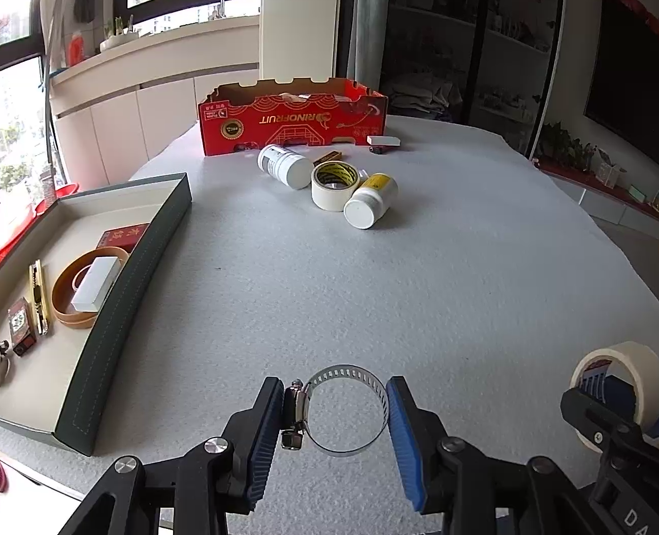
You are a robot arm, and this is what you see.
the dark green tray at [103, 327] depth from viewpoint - 6.0 inches
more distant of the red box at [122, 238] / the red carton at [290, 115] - the red carton
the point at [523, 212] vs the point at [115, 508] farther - the point at [523, 212]
